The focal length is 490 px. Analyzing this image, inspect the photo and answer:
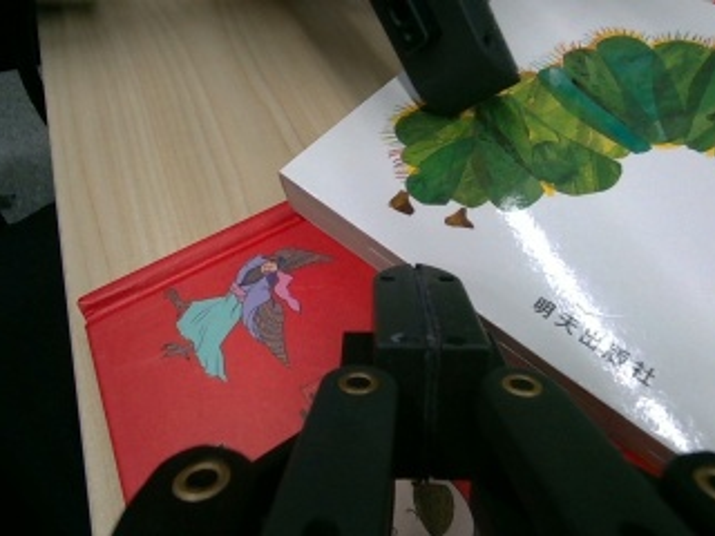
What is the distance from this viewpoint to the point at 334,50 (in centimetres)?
19.0

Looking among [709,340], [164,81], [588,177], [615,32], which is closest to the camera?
[709,340]

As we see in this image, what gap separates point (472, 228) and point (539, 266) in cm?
1.7

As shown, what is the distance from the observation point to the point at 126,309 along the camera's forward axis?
0.126 m

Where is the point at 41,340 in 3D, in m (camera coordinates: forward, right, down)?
(0.216, -0.140, 0.032)

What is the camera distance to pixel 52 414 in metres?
0.199

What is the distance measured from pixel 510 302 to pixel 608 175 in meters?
0.042

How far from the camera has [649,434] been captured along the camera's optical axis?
0.084 m

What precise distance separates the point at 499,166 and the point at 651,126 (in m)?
0.040

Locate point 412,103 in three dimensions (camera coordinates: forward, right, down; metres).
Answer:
(0.132, 0.015, -0.045)

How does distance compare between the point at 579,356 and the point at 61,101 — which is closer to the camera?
the point at 579,356

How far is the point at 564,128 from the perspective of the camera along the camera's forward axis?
0.122 metres

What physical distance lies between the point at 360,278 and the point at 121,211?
3.40 inches

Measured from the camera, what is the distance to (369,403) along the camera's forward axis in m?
0.061

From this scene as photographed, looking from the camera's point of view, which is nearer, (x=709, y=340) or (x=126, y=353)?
(x=709, y=340)

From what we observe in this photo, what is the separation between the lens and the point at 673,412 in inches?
3.35

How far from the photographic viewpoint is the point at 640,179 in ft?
0.368
